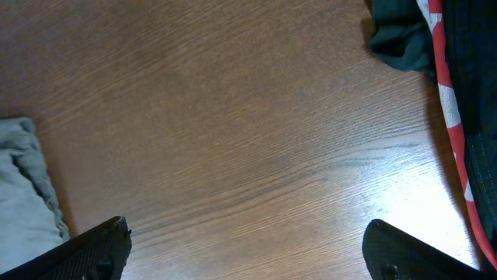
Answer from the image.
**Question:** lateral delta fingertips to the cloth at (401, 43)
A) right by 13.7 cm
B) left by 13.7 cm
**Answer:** A) right by 13.7 cm

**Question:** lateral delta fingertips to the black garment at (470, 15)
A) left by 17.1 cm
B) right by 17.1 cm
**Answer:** B) right by 17.1 cm

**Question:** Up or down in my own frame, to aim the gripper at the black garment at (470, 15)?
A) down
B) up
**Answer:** B) up

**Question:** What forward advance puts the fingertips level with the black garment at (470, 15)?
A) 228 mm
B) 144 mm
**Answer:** B) 144 mm

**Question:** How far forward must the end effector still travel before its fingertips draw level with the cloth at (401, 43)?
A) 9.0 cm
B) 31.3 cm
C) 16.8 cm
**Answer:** C) 16.8 cm

